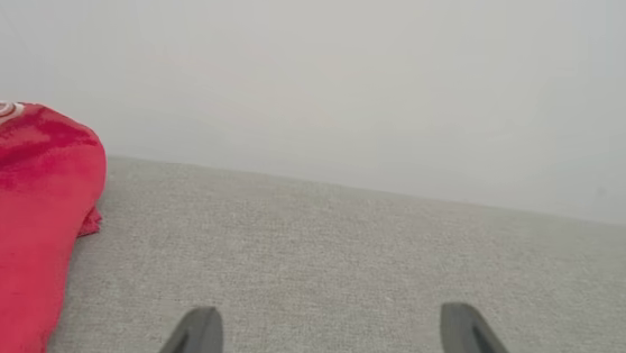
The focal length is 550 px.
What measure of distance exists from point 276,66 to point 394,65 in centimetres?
12.9

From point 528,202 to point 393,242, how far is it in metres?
0.409

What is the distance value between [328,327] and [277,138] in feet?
1.306

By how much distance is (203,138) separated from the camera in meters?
0.649

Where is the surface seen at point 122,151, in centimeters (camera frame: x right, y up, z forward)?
(-21.5, 2.7, 64.6)

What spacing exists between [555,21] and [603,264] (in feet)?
1.101

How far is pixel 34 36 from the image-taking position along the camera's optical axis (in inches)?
23.22

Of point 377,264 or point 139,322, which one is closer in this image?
point 139,322

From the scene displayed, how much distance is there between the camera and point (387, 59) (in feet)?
2.059

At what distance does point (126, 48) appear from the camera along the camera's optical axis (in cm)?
60.4

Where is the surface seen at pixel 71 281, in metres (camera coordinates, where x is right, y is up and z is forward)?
(-0.126, -0.055, 0.287)

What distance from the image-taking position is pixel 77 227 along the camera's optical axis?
30.3 cm

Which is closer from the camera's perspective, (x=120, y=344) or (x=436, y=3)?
(x=120, y=344)

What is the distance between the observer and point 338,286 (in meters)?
0.315

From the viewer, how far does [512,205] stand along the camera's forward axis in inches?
27.99

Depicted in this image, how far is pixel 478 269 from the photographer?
35.6cm

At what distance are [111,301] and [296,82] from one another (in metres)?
0.400

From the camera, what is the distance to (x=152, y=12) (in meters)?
0.592

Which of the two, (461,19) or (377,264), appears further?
(461,19)

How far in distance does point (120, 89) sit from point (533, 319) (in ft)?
1.601

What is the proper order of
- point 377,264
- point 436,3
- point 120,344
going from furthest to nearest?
point 436,3
point 377,264
point 120,344

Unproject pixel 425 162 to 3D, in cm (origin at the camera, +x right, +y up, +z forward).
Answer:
(13.8, 1.7, 68.1)

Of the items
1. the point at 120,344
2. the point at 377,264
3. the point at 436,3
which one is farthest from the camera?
the point at 436,3
